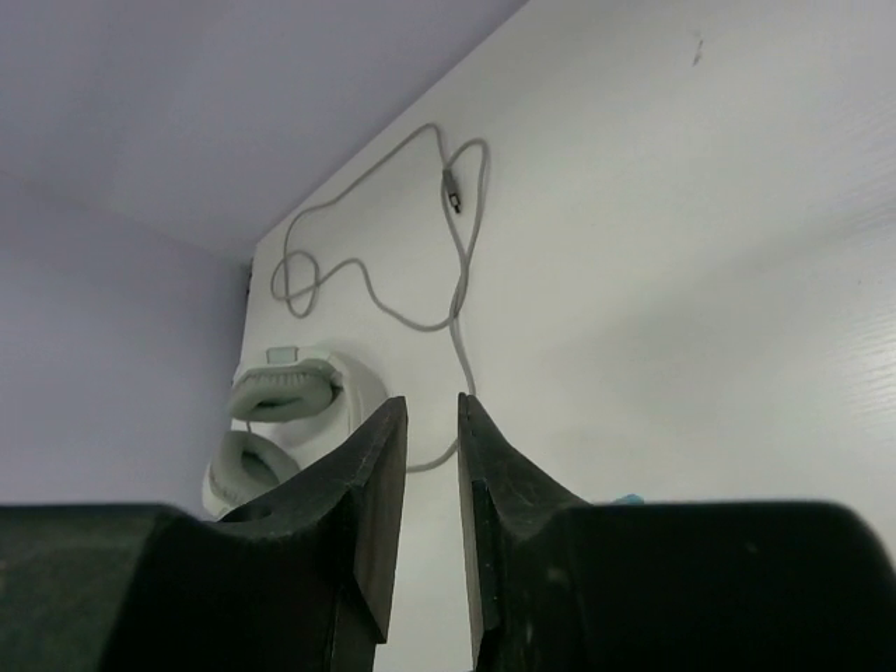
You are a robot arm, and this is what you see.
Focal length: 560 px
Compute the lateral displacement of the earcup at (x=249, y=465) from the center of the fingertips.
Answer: left by 18.5 centimetres
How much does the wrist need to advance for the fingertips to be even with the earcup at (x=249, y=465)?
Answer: 16.6 centimetres
